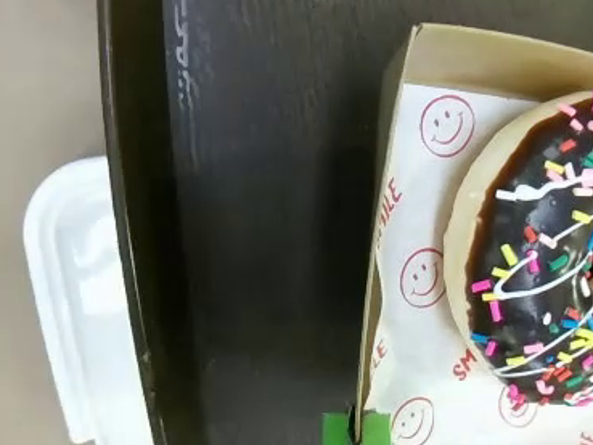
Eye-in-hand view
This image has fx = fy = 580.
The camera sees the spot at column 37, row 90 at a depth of 0.332 meters.
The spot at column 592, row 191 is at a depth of 0.133 meters.
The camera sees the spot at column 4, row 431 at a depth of 0.359 meters.
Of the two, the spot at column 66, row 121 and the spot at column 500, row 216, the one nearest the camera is the spot at column 500, row 216.
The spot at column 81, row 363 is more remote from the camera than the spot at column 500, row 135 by 0.213 meters.
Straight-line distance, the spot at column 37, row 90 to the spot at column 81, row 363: 0.174 meters.
